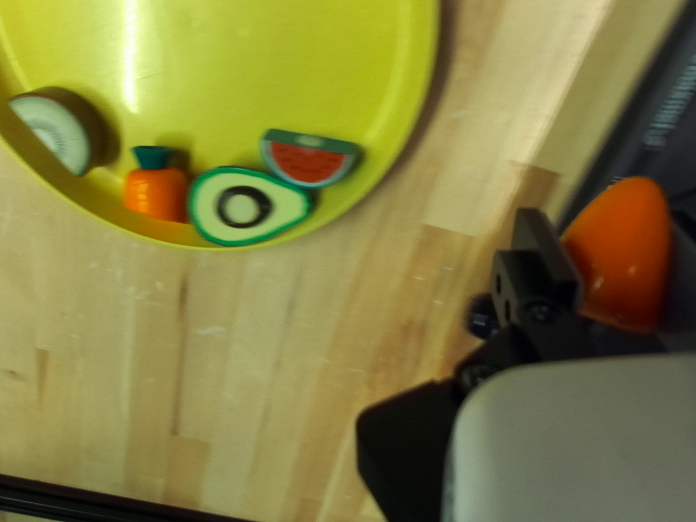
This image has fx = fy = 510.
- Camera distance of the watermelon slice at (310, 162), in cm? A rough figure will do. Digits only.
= 29
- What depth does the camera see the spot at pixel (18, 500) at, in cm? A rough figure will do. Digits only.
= 47
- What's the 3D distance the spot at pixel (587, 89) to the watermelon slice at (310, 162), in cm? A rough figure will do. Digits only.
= 16
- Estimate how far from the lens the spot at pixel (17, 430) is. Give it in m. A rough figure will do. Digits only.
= 0.46
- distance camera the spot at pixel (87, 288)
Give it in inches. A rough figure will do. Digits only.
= 15
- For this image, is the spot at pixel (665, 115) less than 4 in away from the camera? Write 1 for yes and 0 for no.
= 0
